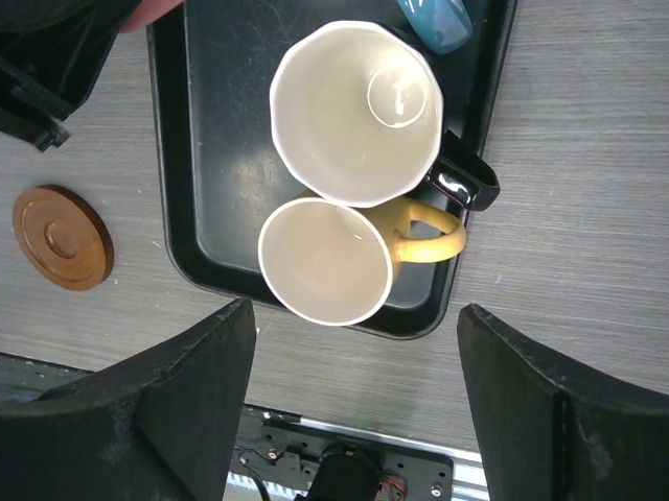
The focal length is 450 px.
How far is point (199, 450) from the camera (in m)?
0.100
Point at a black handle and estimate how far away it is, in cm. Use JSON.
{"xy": [460, 174], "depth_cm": 21.8}
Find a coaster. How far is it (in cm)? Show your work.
Pixel: (64, 239)
Endpoints: (26, 191), (99, 283)
Apparent size = sqrt((99 - 26)^2 + (283 - 191)^2) = 117 px
True size ≈ 10.9 cm
Distance from the camera = focal length * true size / apparent size = 450 * 10.9 / 117 = 41.9 cm
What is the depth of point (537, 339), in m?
0.354
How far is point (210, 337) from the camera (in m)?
0.108
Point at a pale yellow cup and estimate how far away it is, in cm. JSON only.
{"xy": [335, 247], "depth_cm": 32.1}
